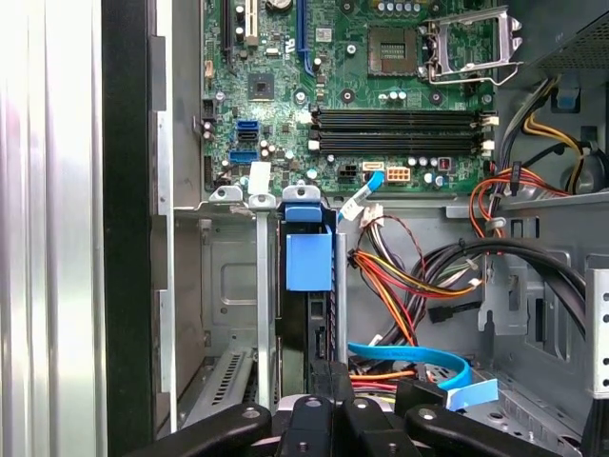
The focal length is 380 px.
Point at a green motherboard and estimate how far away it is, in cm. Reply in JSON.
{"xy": [271, 88], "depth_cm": 31.3}
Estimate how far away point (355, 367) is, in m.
0.264
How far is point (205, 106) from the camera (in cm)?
30.7
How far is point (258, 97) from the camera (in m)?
0.313
